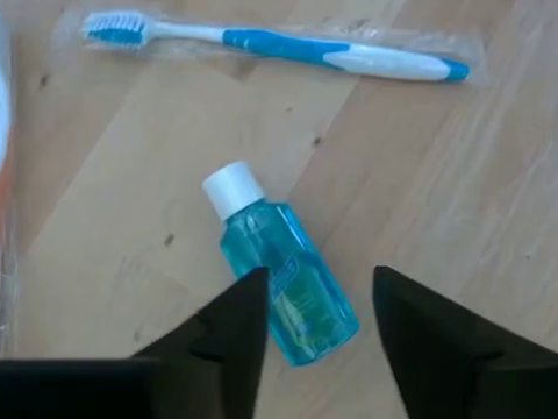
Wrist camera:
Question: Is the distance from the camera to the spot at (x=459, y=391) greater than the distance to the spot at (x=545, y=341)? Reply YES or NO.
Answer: NO.

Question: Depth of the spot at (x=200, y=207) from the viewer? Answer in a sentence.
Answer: Along the camera's viewing axis, the spot at (x=200, y=207) is 7.0 in out.

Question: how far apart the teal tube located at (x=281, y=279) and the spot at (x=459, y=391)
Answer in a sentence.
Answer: The segment joining the teal tube located at (x=281, y=279) and the spot at (x=459, y=391) has a length of 3.8 in.

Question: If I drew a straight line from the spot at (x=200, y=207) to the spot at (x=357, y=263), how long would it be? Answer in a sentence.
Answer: In the real scene, the spot at (x=200, y=207) and the spot at (x=357, y=263) are separated by 3.0 in, point to point.

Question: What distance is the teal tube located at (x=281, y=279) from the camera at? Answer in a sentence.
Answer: The camera is separated from the teal tube located at (x=281, y=279) by 6.0 in.

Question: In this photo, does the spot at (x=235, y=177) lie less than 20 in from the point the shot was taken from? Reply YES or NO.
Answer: YES.

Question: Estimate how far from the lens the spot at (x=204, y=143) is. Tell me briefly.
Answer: The depth of the spot at (x=204, y=143) is 7.1 in.

